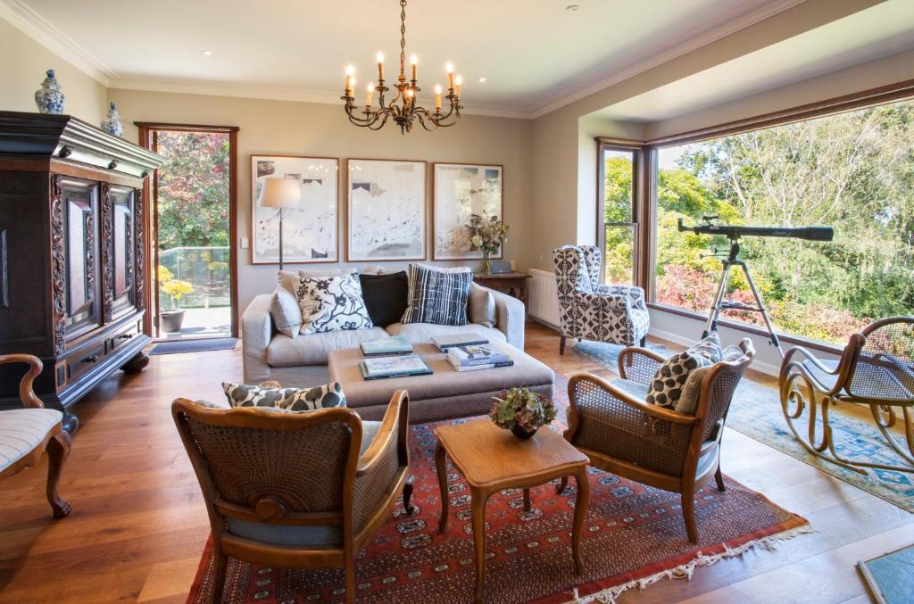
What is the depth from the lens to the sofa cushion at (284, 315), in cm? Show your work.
Edge pixels: (279, 285), (294, 338)
Physical span across the view ≈ 40.7 cm
Apparent span = √((294 - 279)² + (338 - 285)²) = 55 px
Focal length ≈ 510 px
Distance = focal length × physical span / apparent span = 510 × 40.7 / 55 = 377.4 cm
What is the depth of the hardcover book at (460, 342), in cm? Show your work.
Edge pixels: (433, 345), (488, 339)
Physical span across the view ≈ 35.8 cm
Apparent span = √((488 - 433)² + (345 - 339)²) = 55 px
Distance = focal length × physical span / apparent span = 510 × 35.8 / 55 = 332.0 cm
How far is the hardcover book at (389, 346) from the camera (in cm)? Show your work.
Edge pixels: (359, 348), (412, 344)
Physical span across the view ≈ 32.6 cm
Apparent span = √((412 - 359)² + (348 - 344)²) = 53 px
Distance = focal length × physical span / apparent span = 510 × 32.6 / 53 = 313.7 cm
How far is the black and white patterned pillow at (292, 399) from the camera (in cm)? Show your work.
Edge pixels: (225, 396), (346, 398)
Physical span across the view ≈ 38.2 cm
Apparent span = √((346 - 225)² + (398 - 396)²) = 121 px
Distance = focal length × physical span / apparent span = 510 × 38.2 / 121 = 161.0 cm
